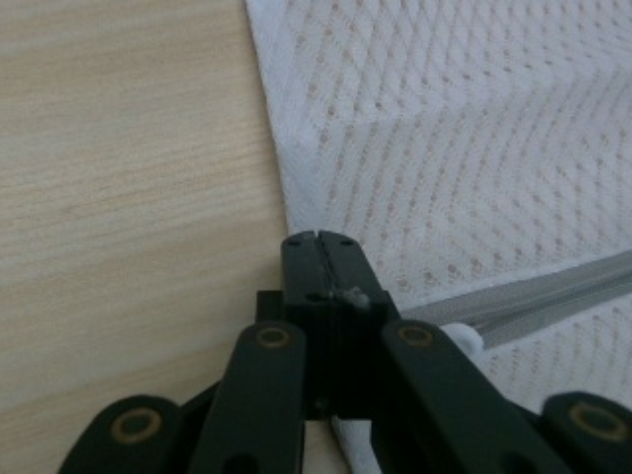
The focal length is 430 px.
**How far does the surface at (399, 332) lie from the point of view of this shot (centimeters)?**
7.1

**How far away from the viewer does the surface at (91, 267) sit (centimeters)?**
10.6

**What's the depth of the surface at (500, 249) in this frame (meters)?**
0.124

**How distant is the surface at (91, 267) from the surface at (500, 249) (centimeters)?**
11.1

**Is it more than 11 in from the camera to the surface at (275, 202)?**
No.

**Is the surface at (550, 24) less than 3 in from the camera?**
No.

